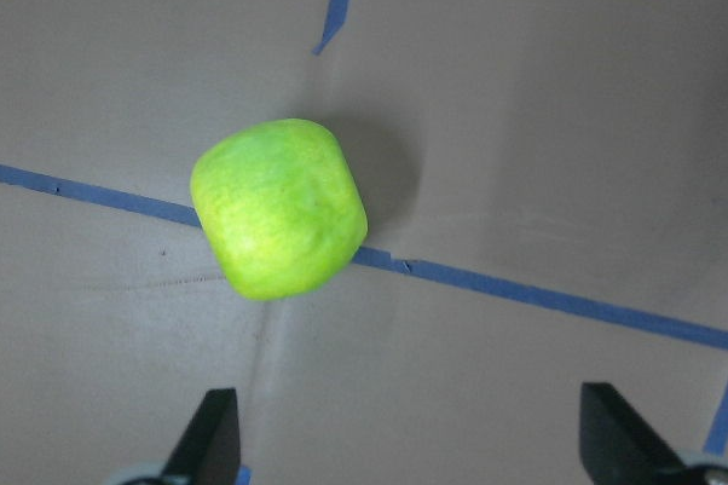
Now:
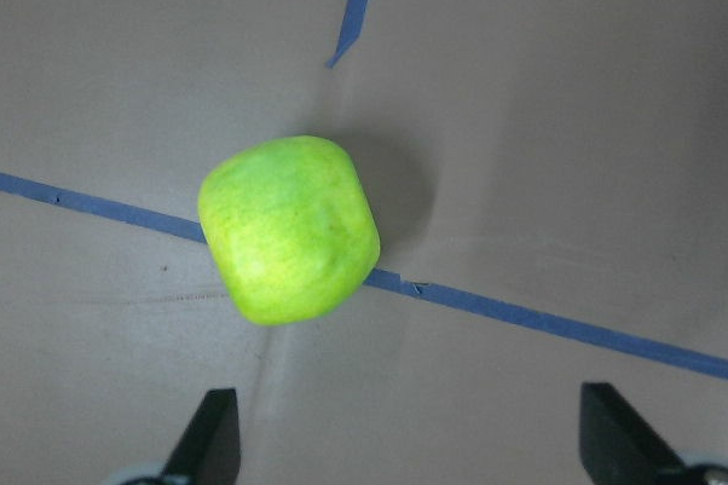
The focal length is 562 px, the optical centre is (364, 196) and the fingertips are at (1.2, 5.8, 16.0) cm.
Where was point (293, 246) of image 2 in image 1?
[281, 221]
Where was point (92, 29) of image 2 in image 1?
[85, 24]
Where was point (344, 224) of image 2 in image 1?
[329, 200]
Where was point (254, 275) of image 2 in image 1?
[244, 249]
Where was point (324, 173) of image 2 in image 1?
[310, 152]
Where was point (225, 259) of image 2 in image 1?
[216, 235]
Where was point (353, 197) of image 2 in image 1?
[338, 174]
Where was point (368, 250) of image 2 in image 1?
[354, 226]
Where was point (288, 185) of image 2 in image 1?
[275, 164]
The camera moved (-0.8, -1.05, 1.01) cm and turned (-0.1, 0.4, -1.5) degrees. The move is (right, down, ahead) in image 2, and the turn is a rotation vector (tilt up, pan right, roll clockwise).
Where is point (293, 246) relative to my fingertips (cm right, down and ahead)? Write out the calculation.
In image 1: (281, 221)
Lens distortion: small
Without the rotation = (281, 221) rotated by (0.1, -0.4, 1.5) degrees = (276, 218)
Shift in y = 218 - 246 = -28 px
Pixels from centre = 218 - 196 = 22 px
Depth = (focal length * move down - pixels from centre * move ahead) / shift = (562 * (-1.05) - 22 * 1.01) / (-28) = (-590.1 - 22.22) / (-28) = -612.32 / (-28) = 21.9 cm
Right of the camera = (x - centre x) * depth / focal length = (293 - 364) * 21.9 / 562 = -2.8 cm
Down from the camera = (y - centre y) * depth / focal length = (246 - 196) * 21.9 / 562 = 1.9 cm
Offset = (right, down, depth) - fingertips = (-2.8, 1.9, 21.9) - (1.2, 5.8, 16.0) = (-4.0, -3.9, 5.9) cm
Between the fingers? no
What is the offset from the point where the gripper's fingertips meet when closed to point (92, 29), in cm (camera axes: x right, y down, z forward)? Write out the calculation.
In image 1: (85, 24)
Lens distortion: small
Without the rotation = (85, 24) rotated by (0.1, -0.4, 1.5) degrees = (85, 15)
Shift in y = 15 - 29 = -14 px
Pixels from centre = 15 - 196 = -181 px
Depth = (focal length * move down - pixels from centre * move ahead) / shift = (562 * (-1.05) - (-181) * 1.01) / (-14) = (-590.1 - (-182.81)) / (-14) = -407.29 / (-14) = 29.1 cm
Right of the camera = (x - centre x) * depth / focal length = (92 - 364) * 29.1 / 562 = -14.1 cm
Down from the camera = (y - centre y) * depth / focal length = (29 - 196) * 29.1 / 562 = -8.6 cm
Offset = (right, down, depth) - fingertips = (-14.1, -8.6, 29.1) - (1.2, 5.8, 16.0) = (-15.3, -14.4, 13.1) cm
Between the fingers? no
